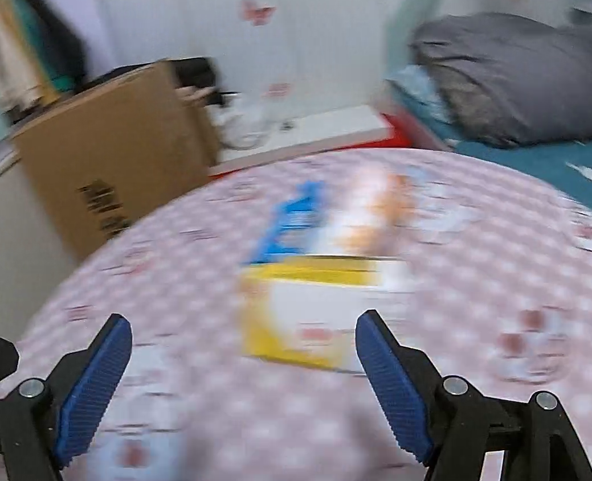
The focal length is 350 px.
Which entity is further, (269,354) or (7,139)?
(7,139)

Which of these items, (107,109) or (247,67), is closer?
(107,109)

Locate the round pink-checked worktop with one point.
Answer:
(546, 300)

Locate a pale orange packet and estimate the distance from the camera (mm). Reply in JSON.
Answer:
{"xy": [372, 209], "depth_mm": 249}

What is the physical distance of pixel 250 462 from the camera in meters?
0.161

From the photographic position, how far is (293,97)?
142.1 centimetres

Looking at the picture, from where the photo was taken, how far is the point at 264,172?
1.372 feet

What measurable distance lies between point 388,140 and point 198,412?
1.193m

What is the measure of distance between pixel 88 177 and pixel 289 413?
88.7 cm

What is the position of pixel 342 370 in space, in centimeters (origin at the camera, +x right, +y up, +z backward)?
(2.9, -7.6, -19.7)

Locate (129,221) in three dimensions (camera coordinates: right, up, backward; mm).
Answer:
(-472, 53, -919)

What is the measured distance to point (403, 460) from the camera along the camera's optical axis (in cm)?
14.8

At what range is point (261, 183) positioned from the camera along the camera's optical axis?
399 millimetres

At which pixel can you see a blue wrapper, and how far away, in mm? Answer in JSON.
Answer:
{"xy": [290, 223], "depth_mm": 293}

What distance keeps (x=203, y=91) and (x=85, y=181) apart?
56.6 cm

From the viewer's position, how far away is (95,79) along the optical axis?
1193 mm

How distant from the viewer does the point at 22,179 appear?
0.799 metres

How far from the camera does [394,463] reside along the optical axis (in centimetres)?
14.8

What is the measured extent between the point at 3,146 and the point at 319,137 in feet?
3.620

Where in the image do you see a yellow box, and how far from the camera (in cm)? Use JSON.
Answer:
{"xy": [315, 314], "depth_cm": 19.7}

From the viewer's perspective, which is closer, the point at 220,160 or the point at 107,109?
the point at 107,109
